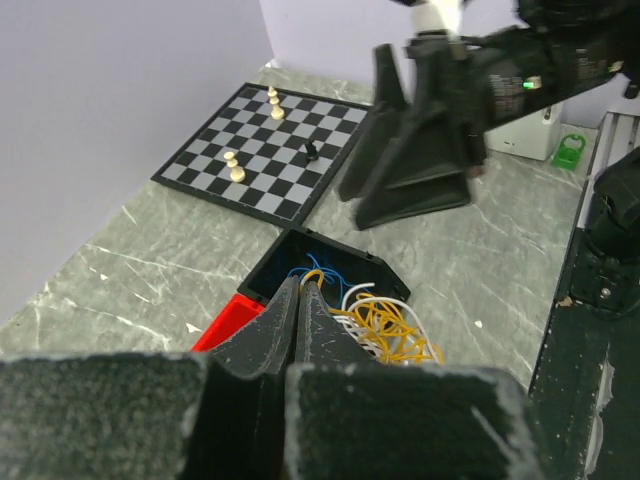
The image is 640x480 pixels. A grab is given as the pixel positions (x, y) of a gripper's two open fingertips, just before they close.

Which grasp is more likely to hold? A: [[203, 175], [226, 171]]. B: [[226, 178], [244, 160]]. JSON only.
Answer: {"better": "B", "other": "misses"}

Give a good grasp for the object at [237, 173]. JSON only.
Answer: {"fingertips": [[225, 172], [245, 165]]}

